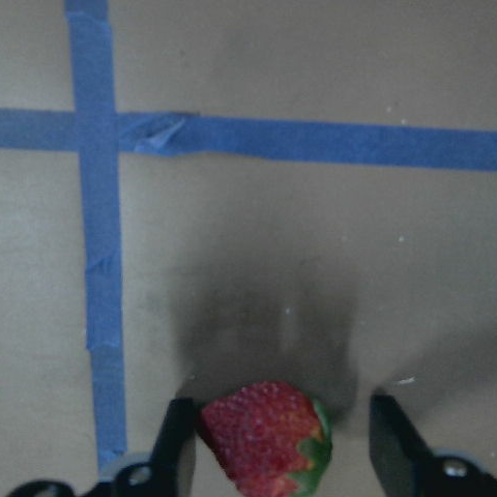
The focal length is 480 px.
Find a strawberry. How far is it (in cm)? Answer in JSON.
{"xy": [267, 434], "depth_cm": 12.3}
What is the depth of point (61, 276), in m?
0.134
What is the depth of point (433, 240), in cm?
12.9
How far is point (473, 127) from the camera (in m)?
0.118
